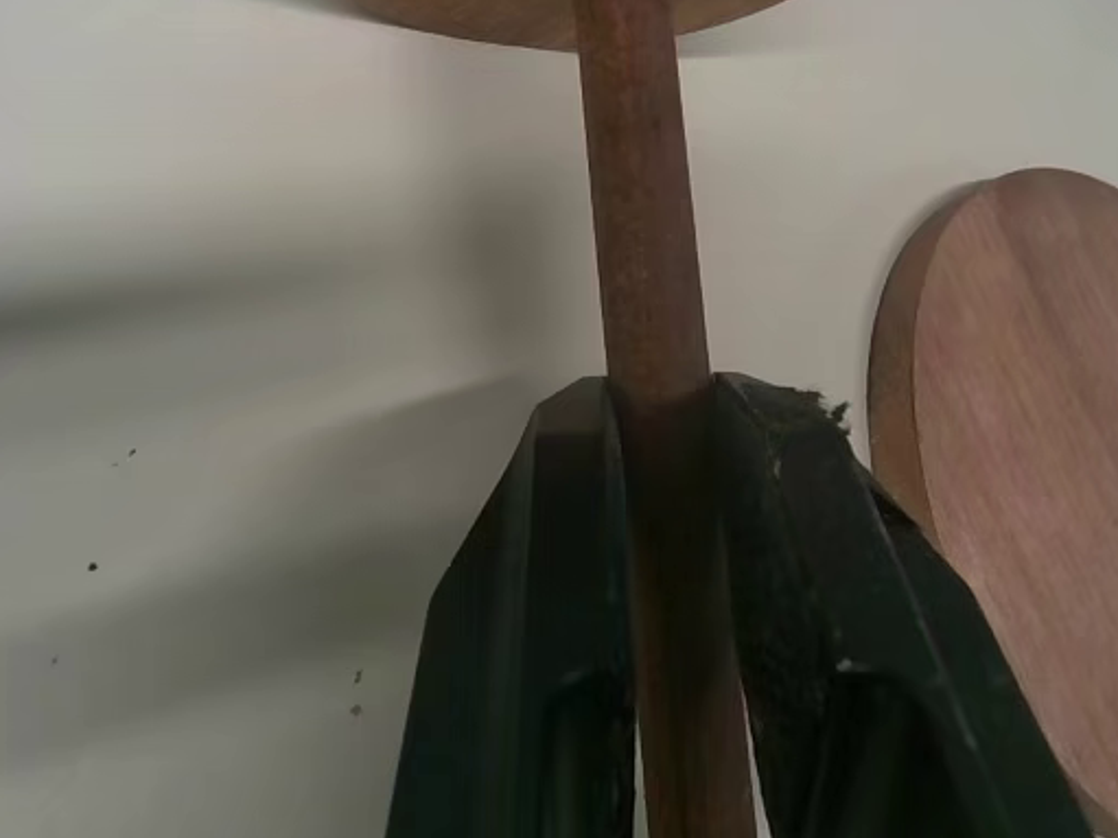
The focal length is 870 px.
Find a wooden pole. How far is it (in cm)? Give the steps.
Pixel: (642, 195)
Edges: (608, 362), (708, 352)
Span in pixels = sqrt((708 - 608)^2 + (362 - 352)^2) = 100 px
Physical span: about 1.1 cm
Distance from the camera = focal length * physical span / span in pixels = 870 * 1.1 / 100 = 9.6 cm
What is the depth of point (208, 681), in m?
0.103
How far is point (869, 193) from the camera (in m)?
0.186
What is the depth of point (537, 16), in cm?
14.2
